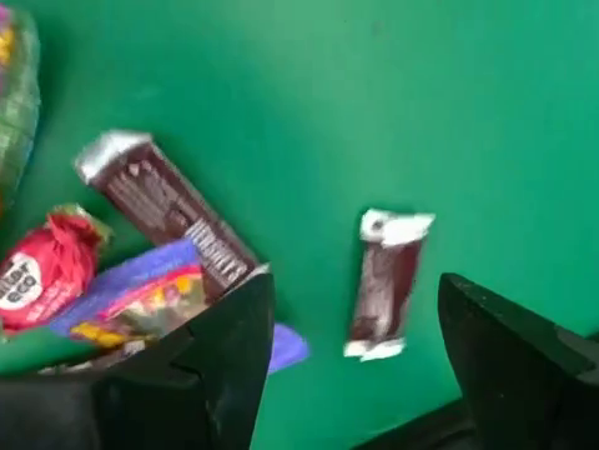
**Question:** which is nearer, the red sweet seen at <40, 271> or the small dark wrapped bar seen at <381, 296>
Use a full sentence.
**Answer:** Of the red sweet seen at <40, 271> and the small dark wrapped bar seen at <381, 296>, nearest the camera position is the red sweet.

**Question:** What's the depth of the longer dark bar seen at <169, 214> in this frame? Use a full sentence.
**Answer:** The estimated depth of the longer dark bar seen at <169, 214> from the camera is 16.5cm.

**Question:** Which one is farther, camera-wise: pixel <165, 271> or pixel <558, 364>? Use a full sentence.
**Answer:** In terms of distance to the camera, between pixel <165, 271> and pixel <558, 364> the larger belongs to pixel <165, 271>.

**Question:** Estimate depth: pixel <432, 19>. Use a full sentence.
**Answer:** The camera sees pixel <432, 19> at a depth of 16.3cm.

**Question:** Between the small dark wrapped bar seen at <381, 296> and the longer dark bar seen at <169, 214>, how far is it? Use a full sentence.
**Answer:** distance from the longer dark bar seen at <169, 214> to the small dark wrapped bar seen at <381, 296> is roughly 11.1cm

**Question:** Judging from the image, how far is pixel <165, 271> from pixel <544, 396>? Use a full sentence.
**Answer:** In the real scene, pixel <165, 271> and pixel <544, 396> are separated by 13.9cm, point to point.

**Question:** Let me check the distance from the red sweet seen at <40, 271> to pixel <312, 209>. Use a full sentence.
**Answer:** The direct distance between the red sweet seen at <40, 271> and pixel <312, 209> works out to 10.6cm.

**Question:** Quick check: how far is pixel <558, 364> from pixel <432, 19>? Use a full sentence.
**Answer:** The estimated distance from pixel <432, 19> to pixel <558, 364> is 14.8cm.

